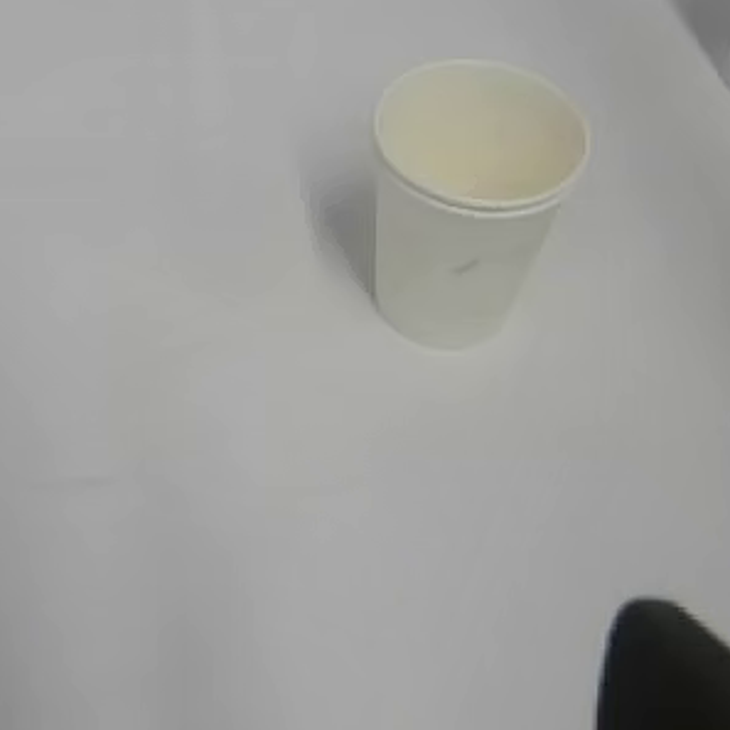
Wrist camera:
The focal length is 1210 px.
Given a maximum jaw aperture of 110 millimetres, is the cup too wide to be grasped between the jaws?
no
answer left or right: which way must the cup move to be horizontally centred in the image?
left
